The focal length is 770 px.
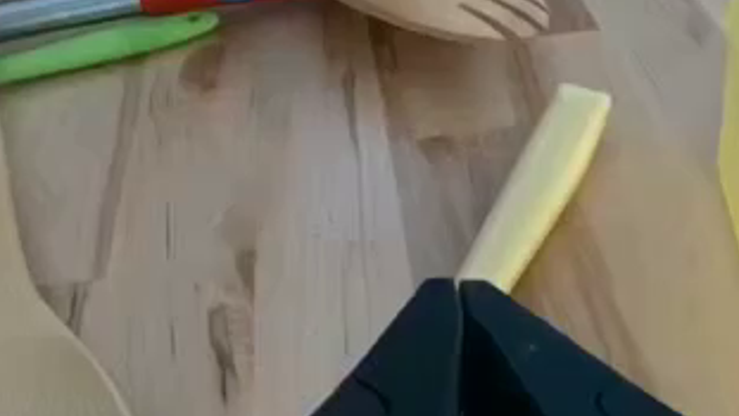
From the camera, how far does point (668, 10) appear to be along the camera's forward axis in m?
0.301

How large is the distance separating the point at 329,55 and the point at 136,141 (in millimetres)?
80

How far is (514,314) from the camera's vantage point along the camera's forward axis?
9.2 cm

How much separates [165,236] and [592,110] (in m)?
0.141

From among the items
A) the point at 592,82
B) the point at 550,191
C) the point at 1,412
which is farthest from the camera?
the point at 592,82

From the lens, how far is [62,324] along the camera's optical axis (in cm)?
21.4

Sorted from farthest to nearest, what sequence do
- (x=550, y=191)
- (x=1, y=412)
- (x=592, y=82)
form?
(x=592, y=82)
(x=550, y=191)
(x=1, y=412)

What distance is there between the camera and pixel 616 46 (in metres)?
0.287

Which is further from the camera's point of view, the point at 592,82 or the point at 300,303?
the point at 592,82

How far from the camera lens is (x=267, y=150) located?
0.865 feet

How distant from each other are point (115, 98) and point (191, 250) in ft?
0.291

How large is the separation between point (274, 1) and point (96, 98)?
87 mm

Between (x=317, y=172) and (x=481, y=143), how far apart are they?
55mm

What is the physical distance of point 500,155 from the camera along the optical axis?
0.252m

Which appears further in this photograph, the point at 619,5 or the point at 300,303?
the point at 619,5

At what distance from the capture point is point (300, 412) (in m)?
0.195

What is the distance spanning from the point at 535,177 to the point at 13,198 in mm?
163

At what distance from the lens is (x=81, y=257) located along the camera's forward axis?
0.237 meters

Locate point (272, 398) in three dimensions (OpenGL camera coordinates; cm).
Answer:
(-2.5, -4.8, -19.9)

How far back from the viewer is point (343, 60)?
0.295 metres

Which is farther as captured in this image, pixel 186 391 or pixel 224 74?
pixel 224 74

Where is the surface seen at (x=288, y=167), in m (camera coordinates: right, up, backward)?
(-0.027, 0.014, -0.256)

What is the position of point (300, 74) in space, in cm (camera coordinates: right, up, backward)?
(-2.6, 5.1, -29.1)
